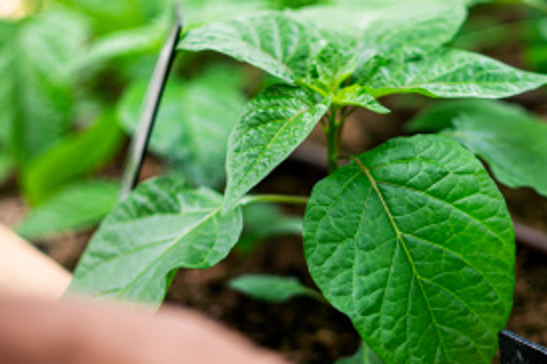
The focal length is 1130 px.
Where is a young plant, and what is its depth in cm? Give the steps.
Position in the image: (365, 207)
Endpoints: (181, 47), (509, 299)
Size in pixels = √((509 - 181)² + (299 - 47)²) = 414 px
Actual size ≈ 17.9 cm
Distance from the camera = focal length × actual size / size in pixels = 1130 × 17.9 / 414 = 48.9 cm
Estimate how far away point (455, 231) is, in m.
0.479
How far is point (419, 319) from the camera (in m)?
0.473
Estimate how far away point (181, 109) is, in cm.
66.3
